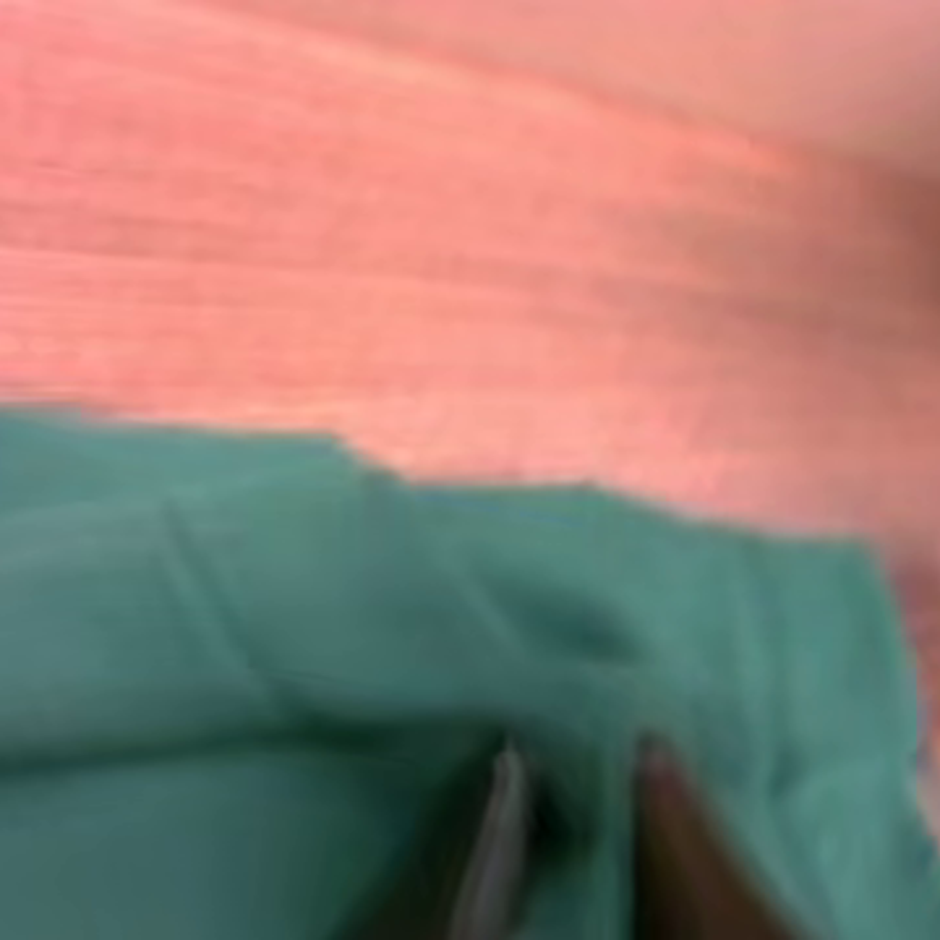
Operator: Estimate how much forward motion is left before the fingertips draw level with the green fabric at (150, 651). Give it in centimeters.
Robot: Approx. 5.7cm.
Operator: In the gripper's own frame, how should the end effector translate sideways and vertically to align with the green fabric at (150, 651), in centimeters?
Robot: You'd move 8.1cm to the left and 2.8cm down.
